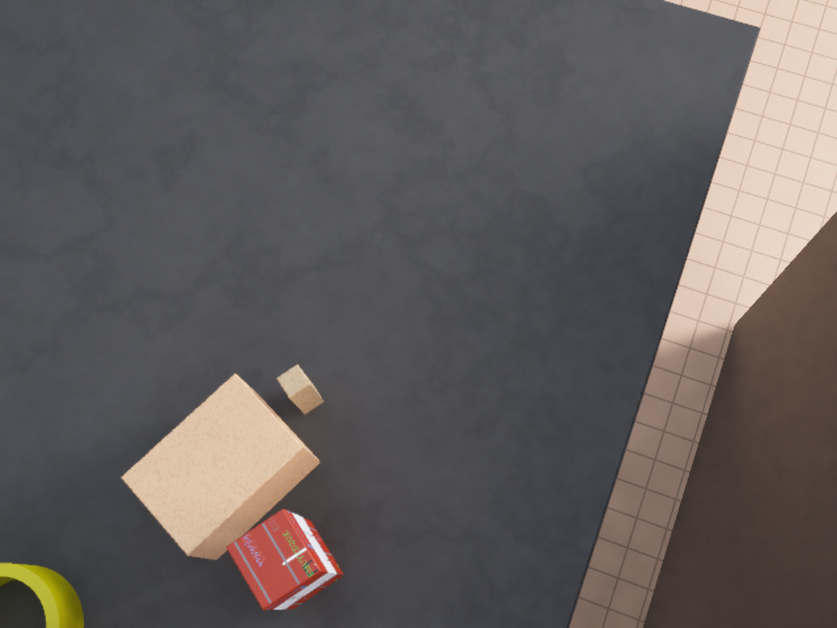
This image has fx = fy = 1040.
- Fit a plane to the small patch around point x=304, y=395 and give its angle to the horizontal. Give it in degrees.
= 89
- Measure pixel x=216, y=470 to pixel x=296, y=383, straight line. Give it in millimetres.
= 83
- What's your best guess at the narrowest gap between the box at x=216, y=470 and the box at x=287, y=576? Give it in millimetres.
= 21
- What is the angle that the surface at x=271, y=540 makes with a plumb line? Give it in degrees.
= 90
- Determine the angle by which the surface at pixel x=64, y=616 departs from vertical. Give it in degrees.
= 1
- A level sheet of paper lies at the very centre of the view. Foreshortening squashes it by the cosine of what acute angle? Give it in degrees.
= 16
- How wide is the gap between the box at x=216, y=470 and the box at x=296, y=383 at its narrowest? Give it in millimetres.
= 16
